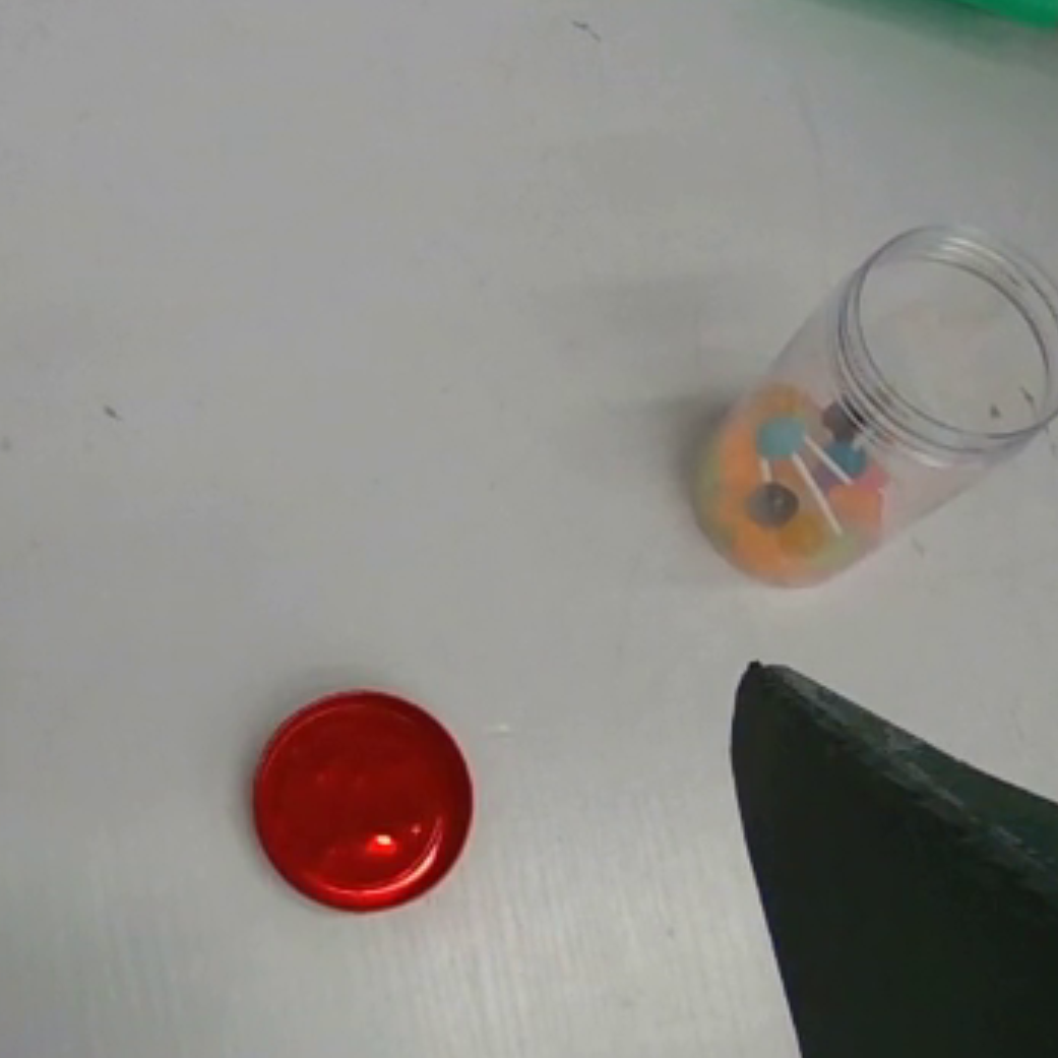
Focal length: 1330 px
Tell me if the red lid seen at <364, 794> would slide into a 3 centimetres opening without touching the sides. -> No.
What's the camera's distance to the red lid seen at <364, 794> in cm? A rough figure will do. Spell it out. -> Forty centimetres.
